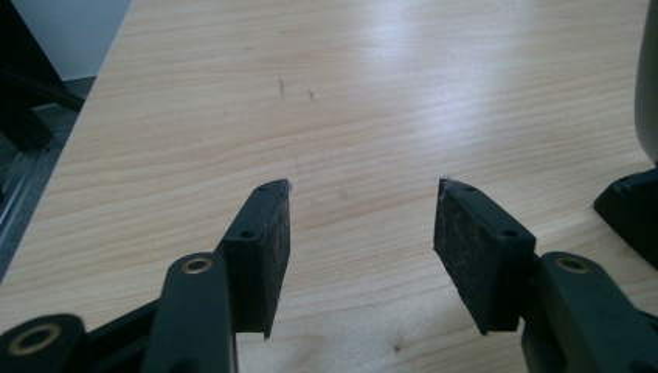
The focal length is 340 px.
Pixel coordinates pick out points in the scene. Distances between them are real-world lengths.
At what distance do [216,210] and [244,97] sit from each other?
10.9cm

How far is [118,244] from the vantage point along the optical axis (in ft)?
0.552

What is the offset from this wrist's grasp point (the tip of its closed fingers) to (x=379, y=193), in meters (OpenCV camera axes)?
(0.017, -0.003, 0.071)

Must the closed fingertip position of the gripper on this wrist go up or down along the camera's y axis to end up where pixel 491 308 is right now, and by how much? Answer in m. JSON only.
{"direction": "down", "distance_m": 0.020}

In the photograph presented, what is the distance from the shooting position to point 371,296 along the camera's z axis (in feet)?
0.477

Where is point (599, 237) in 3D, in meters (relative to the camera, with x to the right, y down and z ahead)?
(0.130, 0.024, 0.160)

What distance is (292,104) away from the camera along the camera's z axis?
9.62 inches

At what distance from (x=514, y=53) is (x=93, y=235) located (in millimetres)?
331

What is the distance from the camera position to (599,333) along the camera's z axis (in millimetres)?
51

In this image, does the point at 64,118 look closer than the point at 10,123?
No

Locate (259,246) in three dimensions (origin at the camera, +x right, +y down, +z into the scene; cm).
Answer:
(-1.5, 1.3, 7.3)

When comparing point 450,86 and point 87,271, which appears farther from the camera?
point 450,86

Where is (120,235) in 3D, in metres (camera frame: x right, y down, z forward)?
(-0.108, 0.025, 0.172)

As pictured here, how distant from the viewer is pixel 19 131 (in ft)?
3.593

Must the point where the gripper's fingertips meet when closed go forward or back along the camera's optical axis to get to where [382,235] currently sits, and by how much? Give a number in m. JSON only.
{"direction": "forward", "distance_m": 0.053}

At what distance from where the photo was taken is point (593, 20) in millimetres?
319

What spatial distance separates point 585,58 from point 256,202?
314 millimetres

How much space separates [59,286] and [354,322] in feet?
0.445

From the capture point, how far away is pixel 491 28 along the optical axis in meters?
0.318

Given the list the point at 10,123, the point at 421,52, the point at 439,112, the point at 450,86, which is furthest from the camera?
the point at 10,123

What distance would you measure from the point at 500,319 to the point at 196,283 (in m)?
0.067

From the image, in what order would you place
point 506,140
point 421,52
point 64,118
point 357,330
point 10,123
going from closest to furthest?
point 357,330
point 506,140
point 421,52
point 10,123
point 64,118

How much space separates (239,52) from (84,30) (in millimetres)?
1274

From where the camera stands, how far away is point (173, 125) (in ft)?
0.766

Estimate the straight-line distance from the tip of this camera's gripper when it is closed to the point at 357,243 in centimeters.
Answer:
5.4

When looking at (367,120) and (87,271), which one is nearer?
(87,271)

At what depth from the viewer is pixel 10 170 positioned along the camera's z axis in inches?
43.50
